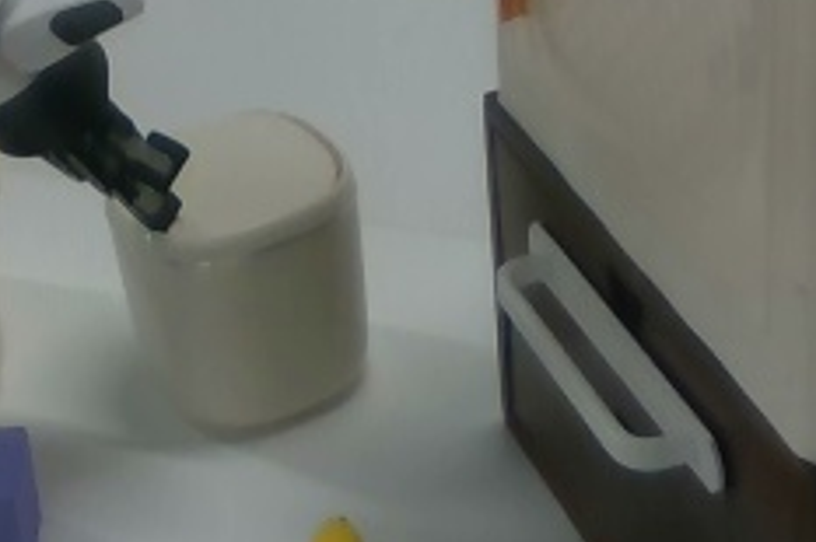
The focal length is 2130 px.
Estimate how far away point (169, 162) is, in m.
1.046
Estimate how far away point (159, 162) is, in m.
1.046
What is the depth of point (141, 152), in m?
1.046
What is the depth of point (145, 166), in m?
1.051
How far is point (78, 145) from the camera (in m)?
1.058
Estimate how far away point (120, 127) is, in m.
1.045
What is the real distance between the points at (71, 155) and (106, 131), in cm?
2.9
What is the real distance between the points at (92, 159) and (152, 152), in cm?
3.6
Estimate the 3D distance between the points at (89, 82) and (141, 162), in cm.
5.3
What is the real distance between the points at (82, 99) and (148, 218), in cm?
13.0
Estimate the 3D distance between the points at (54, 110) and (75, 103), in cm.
1.2
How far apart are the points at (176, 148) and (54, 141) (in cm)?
6.3
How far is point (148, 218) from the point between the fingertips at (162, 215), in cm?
2.1
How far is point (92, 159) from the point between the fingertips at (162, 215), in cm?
9.6
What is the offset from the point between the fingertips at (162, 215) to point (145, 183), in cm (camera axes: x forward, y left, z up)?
-10.2, 0.8, 1.1
